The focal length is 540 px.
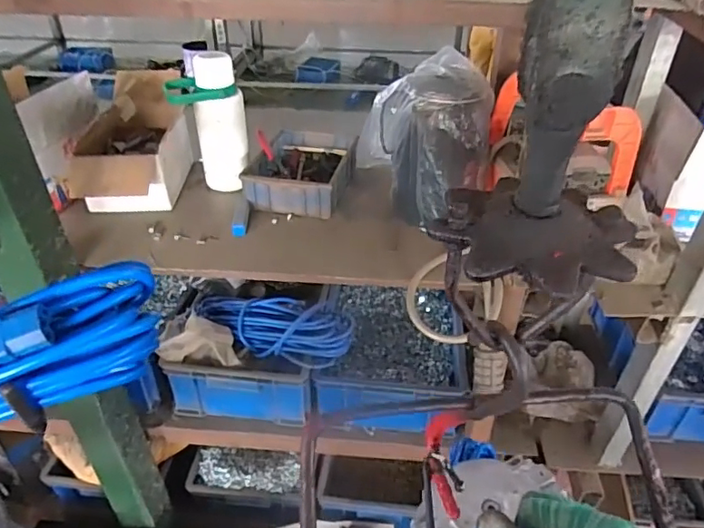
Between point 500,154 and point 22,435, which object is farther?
point 22,435

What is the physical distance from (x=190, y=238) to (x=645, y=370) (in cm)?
79.8

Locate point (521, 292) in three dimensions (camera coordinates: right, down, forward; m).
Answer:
(0.266, 0.045, 0.849)

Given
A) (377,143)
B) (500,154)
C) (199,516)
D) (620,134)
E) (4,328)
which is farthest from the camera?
(199,516)

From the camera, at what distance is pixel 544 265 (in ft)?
0.609

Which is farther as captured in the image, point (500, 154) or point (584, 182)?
point (500, 154)

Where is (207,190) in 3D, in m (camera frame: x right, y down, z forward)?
(-0.292, -0.147, 1.089)

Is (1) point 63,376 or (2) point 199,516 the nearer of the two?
(1) point 63,376

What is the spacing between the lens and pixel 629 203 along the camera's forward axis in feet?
2.734

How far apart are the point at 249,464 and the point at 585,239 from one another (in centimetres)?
129.6

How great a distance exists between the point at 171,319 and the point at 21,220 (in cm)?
44.4

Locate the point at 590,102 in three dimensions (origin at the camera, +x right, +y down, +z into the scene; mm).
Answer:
(76, -51, 173)

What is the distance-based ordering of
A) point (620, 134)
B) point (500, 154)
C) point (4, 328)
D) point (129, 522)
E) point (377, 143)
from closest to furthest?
point (4, 328), point (620, 134), point (500, 154), point (377, 143), point (129, 522)

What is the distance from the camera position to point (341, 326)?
107.7 centimetres

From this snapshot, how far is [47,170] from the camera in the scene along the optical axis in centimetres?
98.2

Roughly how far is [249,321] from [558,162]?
0.981 metres

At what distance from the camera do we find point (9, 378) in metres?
0.279

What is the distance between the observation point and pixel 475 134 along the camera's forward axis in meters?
0.864

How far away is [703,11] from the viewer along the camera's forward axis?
56.8 centimetres

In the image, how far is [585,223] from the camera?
0.202 meters

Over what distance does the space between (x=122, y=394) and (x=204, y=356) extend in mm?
163

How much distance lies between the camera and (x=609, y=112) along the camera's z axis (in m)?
0.776

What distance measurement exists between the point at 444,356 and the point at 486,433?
177 millimetres
